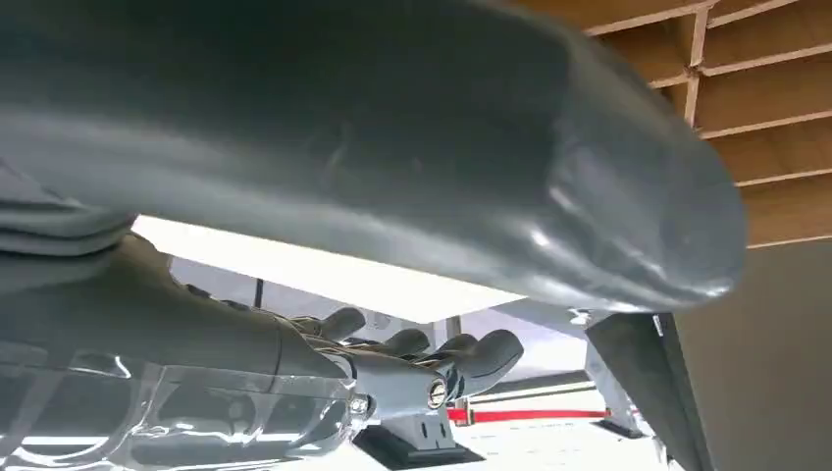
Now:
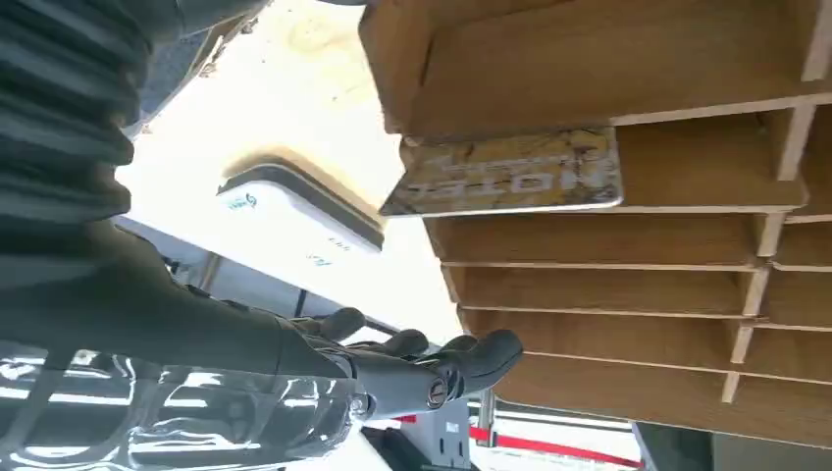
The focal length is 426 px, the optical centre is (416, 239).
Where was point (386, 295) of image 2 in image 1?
[352, 270]
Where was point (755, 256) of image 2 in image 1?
[688, 66]
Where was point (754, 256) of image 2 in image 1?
[686, 66]
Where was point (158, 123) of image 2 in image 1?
hidden
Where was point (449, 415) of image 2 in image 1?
hidden
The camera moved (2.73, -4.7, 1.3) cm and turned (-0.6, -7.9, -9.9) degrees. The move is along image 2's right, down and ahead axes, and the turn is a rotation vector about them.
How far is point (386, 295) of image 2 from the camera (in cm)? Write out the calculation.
Match in image 1: (352, 270)
Lens distortion: small
Without the rotation = (352, 270) rotated by (0.6, 7.9, 9.9) degrees = (407, 259)
Disparity in y = 259 − 295 = -36 px
Pixels from centre = 259 − 239 = 20 px
Depth = (focal length × move down − pixels from centre × move ahead) / disparity = (426 × (-4.7) − 20 × 1.3) / (-36) = (-2002.2 − 26) / (-36) = -2028.2 / (-36) = 56.3 cm
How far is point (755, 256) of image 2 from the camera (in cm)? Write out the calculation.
Match in image 1: (688, 66)
Lens distortion: small
Without the rotation = (688, 66) rotated by (0.6, 7.9, 9.9) degrees = (811, 102)
Disparity in y = 102 − 256 = -154 px
Pixels from centre = 102 − 239 = -137 px
Depth = (focal length × move down − pixels from centre × move ahead) / disparity = (426 × (-4.7) − (-137) × 1.3) / (-154) = (-2002.2 − (-178.1)) / (-154) = -1824.1 / (-154) = 11.8 cm
